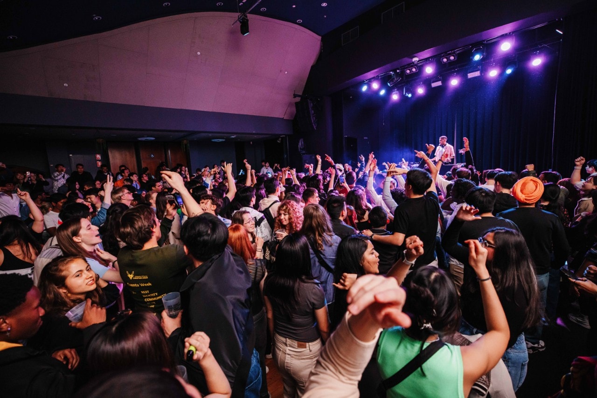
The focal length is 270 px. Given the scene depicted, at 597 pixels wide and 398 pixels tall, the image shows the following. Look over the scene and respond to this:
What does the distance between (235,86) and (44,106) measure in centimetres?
533

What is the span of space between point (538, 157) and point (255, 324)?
1032cm

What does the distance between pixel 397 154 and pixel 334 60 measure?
533 centimetres

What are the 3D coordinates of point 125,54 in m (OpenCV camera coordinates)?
(-4.63, -3.86, 7.17)

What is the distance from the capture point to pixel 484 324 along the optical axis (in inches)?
58.5

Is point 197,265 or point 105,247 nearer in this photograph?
point 197,265

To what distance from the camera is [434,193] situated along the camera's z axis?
2.82 metres

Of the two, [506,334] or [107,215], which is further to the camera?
[107,215]

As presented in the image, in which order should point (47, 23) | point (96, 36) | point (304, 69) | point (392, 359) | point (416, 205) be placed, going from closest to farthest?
point (392, 359)
point (416, 205)
point (47, 23)
point (96, 36)
point (304, 69)

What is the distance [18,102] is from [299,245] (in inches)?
348

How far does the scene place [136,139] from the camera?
1168 cm

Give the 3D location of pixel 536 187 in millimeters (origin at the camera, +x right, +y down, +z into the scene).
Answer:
(1987, -97, 2230)

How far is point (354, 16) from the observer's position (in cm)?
927

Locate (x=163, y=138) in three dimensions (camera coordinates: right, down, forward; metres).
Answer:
(-5.80, -2.60, 11.48)

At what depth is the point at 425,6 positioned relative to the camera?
6773mm

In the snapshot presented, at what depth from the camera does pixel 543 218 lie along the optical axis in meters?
2.24

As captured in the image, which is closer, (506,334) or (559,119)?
(506,334)

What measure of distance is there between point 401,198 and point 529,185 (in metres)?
1.47

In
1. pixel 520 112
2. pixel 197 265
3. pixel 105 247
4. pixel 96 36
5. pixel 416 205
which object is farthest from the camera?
pixel 520 112

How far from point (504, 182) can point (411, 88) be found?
8.68 m

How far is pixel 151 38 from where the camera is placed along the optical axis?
718cm

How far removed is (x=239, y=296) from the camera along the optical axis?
138 cm

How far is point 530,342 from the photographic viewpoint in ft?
8.18
